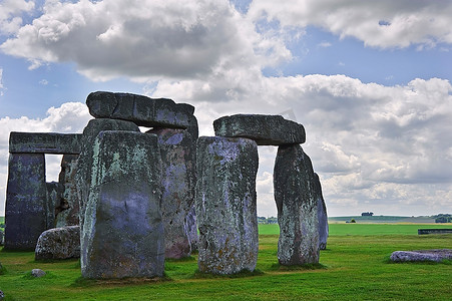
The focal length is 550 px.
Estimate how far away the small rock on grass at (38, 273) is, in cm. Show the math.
Edges: (30, 273), (46, 273)
Physical span ≈ 37.2 cm
Apparent span = 46 - 30 = 16 px
Distance from the camera = focal length · physical span / apparent span = 550 · 37.2 / 16 = 1278.8 cm
